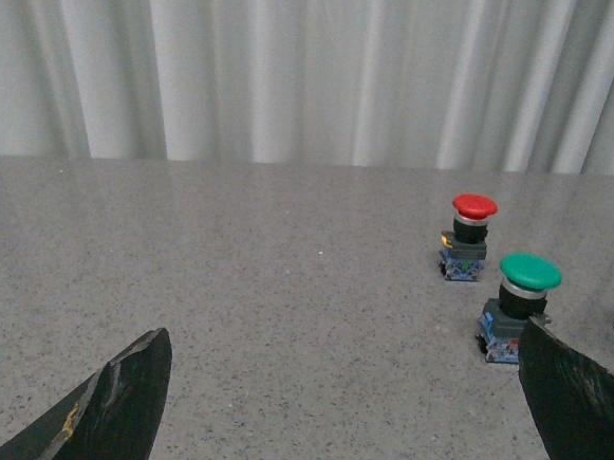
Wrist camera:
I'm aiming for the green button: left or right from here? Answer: For the green button, it's right.
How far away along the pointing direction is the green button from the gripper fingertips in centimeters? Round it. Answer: That'd be 15 centimetres.
